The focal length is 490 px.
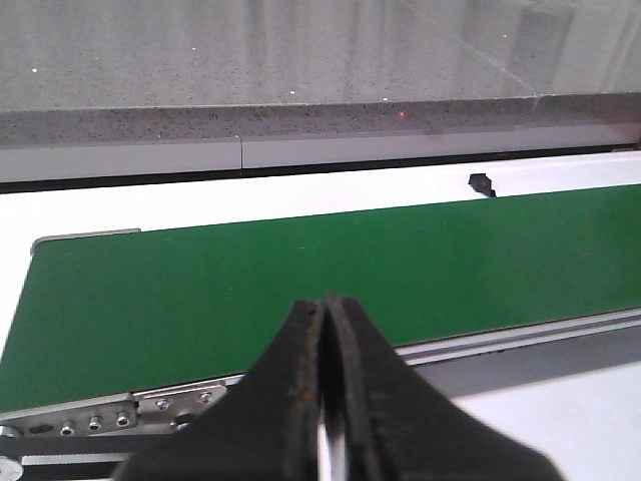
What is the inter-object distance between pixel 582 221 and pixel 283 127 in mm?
331

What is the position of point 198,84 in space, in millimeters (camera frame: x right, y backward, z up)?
(-147, -595, 163)

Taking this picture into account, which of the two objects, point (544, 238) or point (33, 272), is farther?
point (544, 238)

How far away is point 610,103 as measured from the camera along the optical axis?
65.7 cm

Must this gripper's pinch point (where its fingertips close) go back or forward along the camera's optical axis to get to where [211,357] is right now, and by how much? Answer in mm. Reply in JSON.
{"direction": "forward", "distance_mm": 197}

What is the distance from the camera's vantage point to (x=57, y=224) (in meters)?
0.510

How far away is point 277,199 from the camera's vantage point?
0.581m

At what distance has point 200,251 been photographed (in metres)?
0.394

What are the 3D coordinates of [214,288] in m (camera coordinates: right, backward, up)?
(-0.078, -0.363, -0.050)

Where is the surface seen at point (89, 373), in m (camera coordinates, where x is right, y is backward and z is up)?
(-0.138, -0.298, -0.091)

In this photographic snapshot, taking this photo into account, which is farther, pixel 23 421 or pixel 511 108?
pixel 511 108

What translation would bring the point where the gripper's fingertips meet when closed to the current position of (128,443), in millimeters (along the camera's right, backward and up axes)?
(-107, -162, -92)

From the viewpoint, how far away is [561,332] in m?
0.364

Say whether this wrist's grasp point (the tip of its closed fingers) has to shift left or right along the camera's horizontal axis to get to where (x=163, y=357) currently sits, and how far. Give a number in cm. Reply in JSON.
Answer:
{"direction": "left", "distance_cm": 9.8}

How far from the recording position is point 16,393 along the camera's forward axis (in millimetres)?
283

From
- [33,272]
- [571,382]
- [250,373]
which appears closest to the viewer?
[250,373]

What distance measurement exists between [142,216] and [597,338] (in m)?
0.456

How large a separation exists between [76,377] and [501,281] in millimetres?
304

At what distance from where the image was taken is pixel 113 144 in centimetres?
55.1

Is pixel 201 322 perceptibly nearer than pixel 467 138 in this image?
Yes

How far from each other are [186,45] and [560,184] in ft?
1.798

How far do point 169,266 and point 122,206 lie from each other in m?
0.201

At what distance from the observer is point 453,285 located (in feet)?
1.251

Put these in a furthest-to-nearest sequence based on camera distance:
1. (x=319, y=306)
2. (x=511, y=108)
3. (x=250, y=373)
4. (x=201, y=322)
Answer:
(x=511, y=108) > (x=201, y=322) > (x=319, y=306) > (x=250, y=373)

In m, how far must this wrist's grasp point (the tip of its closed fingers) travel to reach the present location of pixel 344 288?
0.257

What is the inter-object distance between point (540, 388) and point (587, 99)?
42.4 cm

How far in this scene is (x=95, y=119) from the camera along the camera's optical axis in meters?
0.527
